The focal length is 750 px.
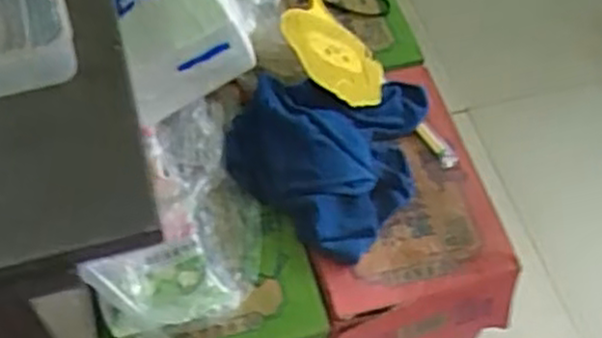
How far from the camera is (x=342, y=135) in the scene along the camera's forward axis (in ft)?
2.545

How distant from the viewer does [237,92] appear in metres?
0.798

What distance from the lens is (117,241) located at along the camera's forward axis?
414mm

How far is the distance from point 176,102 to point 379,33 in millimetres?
292

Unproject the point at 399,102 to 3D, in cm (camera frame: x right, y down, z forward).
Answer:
(11.0, -7.4, 83.0)

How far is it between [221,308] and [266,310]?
48 millimetres

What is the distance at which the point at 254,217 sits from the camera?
29.72 inches

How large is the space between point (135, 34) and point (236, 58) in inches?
3.87

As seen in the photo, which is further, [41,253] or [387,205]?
[387,205]

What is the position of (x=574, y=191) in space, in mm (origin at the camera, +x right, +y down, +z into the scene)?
(551, 45, 1493)

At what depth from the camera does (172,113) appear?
75.2cm

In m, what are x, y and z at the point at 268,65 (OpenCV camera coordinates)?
(-0.034, -0.111, 0.800)

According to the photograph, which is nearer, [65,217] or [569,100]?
[65,217]

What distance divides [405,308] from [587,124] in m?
1.014

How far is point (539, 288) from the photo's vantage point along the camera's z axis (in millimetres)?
1363

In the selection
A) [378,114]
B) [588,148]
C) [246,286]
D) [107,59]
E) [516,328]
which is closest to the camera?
[107,59]

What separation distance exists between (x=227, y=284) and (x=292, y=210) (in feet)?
0.332

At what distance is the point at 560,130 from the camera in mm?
1554

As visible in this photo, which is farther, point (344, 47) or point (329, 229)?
point (344, 47)

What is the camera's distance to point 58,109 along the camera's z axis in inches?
17.51

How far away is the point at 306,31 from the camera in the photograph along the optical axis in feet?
2.608

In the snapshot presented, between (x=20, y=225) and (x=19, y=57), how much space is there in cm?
9.9

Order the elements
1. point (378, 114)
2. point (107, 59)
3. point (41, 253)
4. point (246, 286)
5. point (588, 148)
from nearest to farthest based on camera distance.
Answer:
point (41, 253)
point (107, 59)
point (246, 286)
point (378, 114)
point (588, 148)
